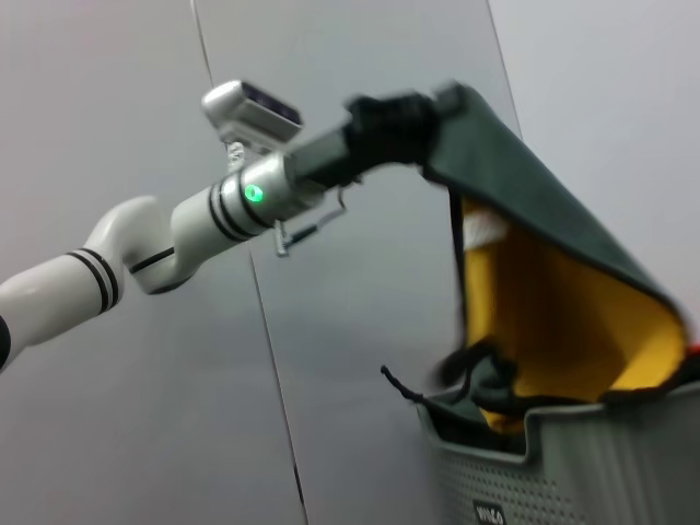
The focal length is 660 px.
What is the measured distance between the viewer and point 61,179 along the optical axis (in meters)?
0.715

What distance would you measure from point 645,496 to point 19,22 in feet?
2.458

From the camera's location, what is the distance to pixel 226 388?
73.2 cm

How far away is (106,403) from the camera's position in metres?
0.692

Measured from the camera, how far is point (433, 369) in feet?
2.648

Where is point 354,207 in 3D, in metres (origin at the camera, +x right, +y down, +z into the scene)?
(-0.003, -0.070, 0.814)

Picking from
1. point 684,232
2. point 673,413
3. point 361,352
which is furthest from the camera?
point 361,352

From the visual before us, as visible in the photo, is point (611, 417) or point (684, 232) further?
point (684, 232)

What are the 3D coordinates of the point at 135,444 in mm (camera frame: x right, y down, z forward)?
(-231, 187, 693)

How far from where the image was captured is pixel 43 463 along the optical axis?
0.664 metres

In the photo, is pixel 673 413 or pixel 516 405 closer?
pixel 673 413

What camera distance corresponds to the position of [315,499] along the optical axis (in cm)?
74.0

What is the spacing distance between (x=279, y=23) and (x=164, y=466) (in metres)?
0.534

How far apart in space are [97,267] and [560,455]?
369mm

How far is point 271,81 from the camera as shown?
2.646ft

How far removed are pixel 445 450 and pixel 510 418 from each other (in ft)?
0.248

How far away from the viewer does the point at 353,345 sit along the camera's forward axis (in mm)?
784

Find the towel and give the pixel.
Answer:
(546, 317)

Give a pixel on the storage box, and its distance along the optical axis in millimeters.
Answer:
[570,465], 433 millimeters
